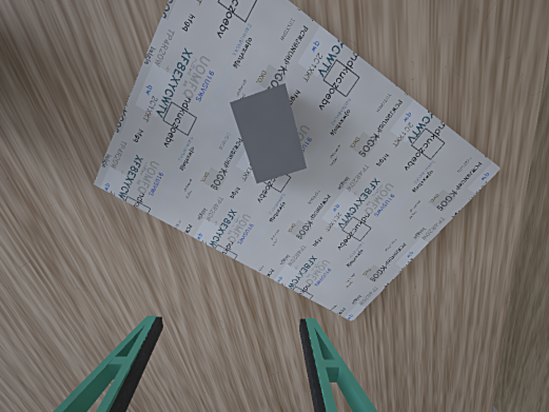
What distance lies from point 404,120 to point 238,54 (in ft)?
0.352

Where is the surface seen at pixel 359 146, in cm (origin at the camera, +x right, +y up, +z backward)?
(5.3, 3.8, -16.8)

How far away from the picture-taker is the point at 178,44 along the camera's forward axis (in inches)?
5.54

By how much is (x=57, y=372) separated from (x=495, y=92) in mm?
429

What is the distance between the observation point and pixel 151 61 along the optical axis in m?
0.142

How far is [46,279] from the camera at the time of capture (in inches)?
7.78

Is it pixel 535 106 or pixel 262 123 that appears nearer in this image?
pixel 262 123

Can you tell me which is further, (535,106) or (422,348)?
(422,348)

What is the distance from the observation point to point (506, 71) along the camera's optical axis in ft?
0.554

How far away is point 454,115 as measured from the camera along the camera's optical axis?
176 millimetres

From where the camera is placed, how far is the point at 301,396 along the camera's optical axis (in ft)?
0.861

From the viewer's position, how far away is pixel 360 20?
0.503ft

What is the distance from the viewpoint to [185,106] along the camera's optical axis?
15.2cm

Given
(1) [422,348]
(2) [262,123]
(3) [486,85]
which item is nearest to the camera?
(2) [262,123]

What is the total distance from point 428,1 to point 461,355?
0.957 ft

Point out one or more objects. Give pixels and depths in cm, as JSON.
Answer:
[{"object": "book", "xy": [346, 130], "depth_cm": 16.3}, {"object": "block", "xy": [269, 133], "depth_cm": 13.4}]

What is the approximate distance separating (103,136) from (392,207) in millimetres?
203

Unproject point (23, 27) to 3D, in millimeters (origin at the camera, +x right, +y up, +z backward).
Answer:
(-147, 104, -141)
